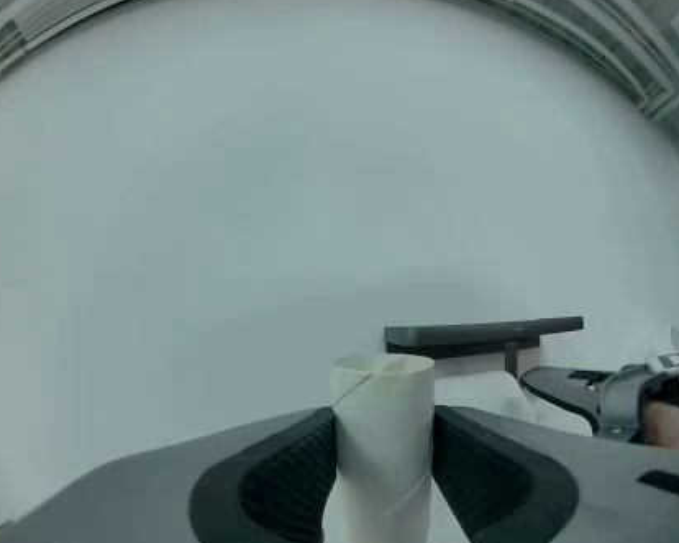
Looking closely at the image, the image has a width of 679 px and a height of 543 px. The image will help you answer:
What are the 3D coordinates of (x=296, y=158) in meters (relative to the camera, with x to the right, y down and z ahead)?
(-0.075, -0.186, 0.397)

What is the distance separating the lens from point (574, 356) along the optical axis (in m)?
0.320

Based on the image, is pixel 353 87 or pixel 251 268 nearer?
pixel 251 268

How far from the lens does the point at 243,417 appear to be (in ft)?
0.931

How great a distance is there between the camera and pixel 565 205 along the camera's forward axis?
1.376ft

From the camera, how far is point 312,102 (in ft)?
1.445

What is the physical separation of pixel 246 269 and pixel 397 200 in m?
0.249

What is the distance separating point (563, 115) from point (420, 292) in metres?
0.836

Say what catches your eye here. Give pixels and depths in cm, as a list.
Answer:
- holder (481, 338): 23.1 cm
- empty cardboard tube (384, 430): 8.4 cm

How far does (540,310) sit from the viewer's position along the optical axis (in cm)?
34.3

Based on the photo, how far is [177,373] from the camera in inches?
11.63

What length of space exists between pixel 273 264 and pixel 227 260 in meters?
0.067

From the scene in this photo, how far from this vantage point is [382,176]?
39.6cm

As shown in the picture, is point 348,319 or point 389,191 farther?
point 389,191

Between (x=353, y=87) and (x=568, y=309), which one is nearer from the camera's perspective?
(x=568, y=309)

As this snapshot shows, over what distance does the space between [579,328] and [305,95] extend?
0.625m

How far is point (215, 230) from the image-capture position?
13.97 inches

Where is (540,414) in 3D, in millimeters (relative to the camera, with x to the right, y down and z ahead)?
(320, 233, 284)
